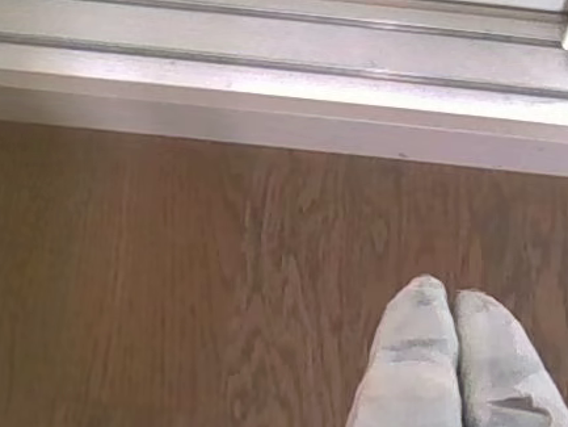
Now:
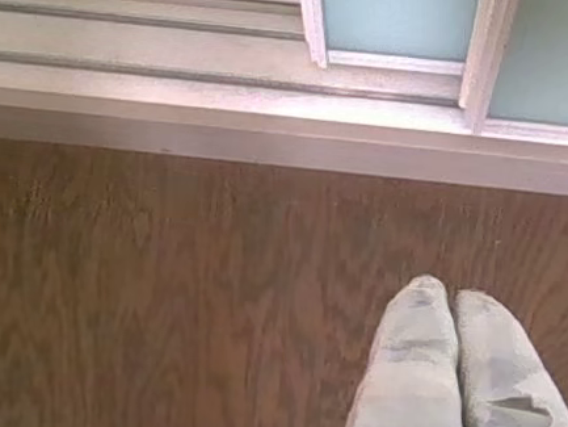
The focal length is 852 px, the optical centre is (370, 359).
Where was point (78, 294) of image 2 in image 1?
[319, 300]
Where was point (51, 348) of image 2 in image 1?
[296, 354]
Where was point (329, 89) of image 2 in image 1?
out of view
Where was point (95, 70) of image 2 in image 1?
[349, 76]
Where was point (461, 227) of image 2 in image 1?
out of view
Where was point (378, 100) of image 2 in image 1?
out of view
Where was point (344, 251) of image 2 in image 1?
out of view
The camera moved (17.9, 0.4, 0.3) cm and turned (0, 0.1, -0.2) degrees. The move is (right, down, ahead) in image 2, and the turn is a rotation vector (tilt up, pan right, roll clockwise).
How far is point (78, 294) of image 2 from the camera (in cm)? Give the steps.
Same point in image 1: (319, 300)
Lens distortion: small
Corrected for the turn = (319, 300) rotated by (0, -0.1, 0.2) degrees = (318, 300)
Disparity in x = 318 - 78 = 240 px
Pixels from centre = 318 - 370 = -52 px
Depth = (focal length * move right - pixels from centre * move ahead) / disparity = (852 * 17.9 - (-52) * 0.3) / 240 = (15250.8 - (-15.6)) / 240 = 15266.4 / 240 = 63.6 cm
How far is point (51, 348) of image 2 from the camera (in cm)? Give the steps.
Same point in image 1: (296, 354)
Lens distortion: small
Corrected for the turn = (296, 354) rotated by (0, -0.1, 0.2) degrees = (295, 354)
Disparity in x = 295 - 51 = 244 px
Pixels from centre = 295 - 370 = -75 px
Depth = (focal length * move right - pixels from centre * move ahead) / disparity = (852 * 17.9 - (-75) * 0.3) / 244 = (15250.8 - (-22.5)) / 244 = 15273.3 / 244 = 62.6 cm
